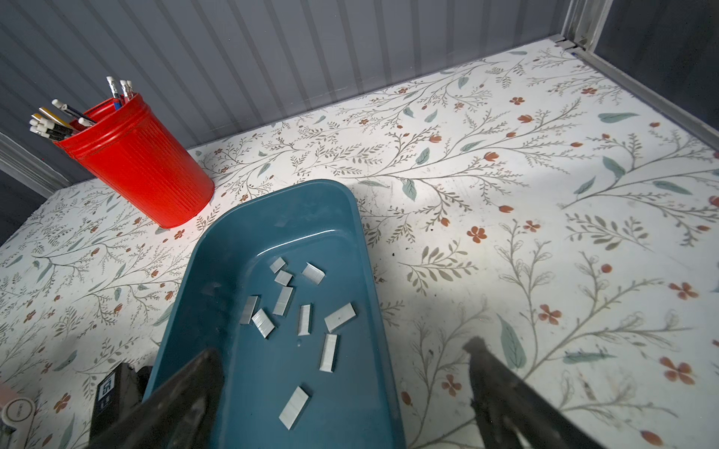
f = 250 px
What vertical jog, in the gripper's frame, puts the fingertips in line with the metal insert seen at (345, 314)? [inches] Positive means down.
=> 3.2
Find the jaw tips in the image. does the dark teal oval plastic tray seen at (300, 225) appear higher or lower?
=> higher
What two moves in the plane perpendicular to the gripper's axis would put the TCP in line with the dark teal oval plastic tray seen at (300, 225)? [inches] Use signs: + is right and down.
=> [-1.9, 1.8]
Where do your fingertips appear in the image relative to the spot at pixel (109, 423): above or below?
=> above
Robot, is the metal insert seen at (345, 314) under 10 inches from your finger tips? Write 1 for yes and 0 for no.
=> 1
